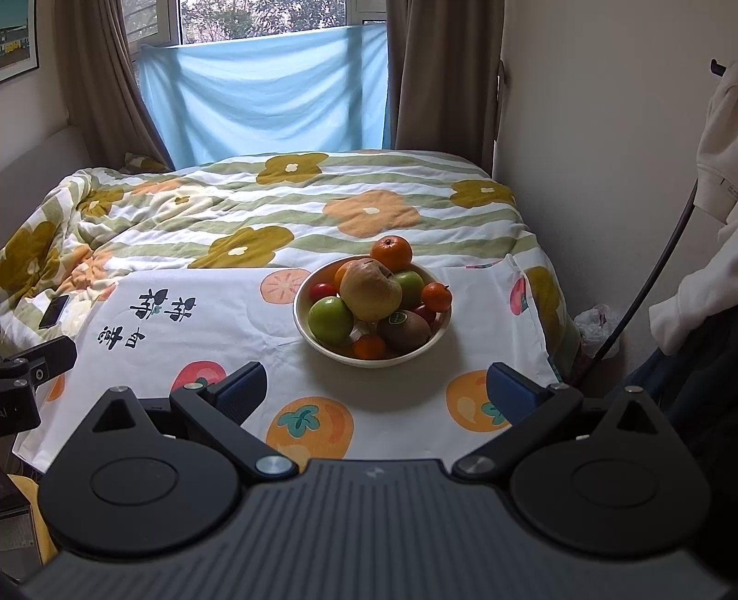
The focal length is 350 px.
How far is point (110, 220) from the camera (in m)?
1.00
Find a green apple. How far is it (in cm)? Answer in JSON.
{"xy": [330, 321], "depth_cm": 39.3}
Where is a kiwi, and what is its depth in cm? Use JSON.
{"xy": [405, 328], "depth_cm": 39.1}
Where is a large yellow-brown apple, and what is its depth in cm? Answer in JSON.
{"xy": [370, 290], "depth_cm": 37.7}
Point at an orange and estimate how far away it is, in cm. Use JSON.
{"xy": [390, 251], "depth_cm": 45.7}
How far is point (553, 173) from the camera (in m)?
1.03
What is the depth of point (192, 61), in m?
1.27
